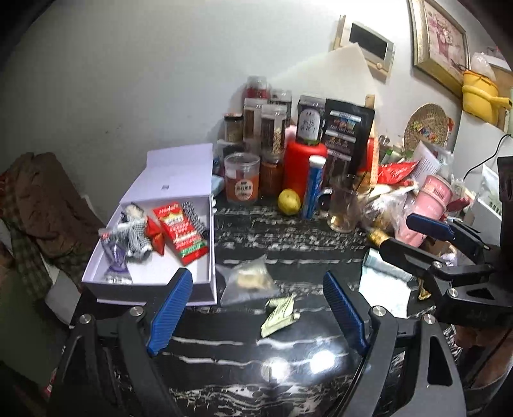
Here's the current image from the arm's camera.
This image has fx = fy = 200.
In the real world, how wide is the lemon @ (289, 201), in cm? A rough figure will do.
5 centimetres

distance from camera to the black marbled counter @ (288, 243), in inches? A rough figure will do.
15 inches

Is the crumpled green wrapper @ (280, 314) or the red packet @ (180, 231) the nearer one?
the crumpled green wrapper

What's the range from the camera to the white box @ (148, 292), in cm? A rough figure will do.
24 centimetres

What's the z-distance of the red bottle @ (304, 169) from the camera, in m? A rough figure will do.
0.43 metres

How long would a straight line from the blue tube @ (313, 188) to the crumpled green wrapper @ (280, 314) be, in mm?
265 millimetres

